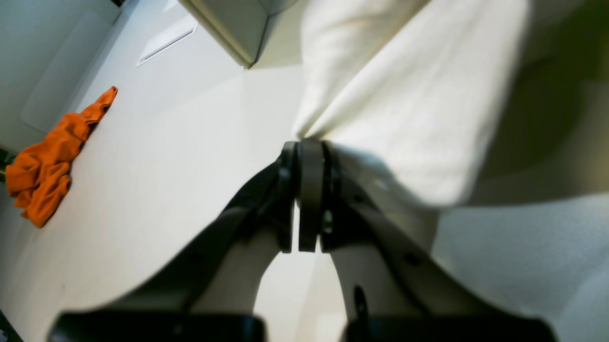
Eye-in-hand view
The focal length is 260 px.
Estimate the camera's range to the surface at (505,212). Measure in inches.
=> 6.3
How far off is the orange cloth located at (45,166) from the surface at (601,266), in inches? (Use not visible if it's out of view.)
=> 39.7
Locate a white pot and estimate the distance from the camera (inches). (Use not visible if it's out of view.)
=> not visible
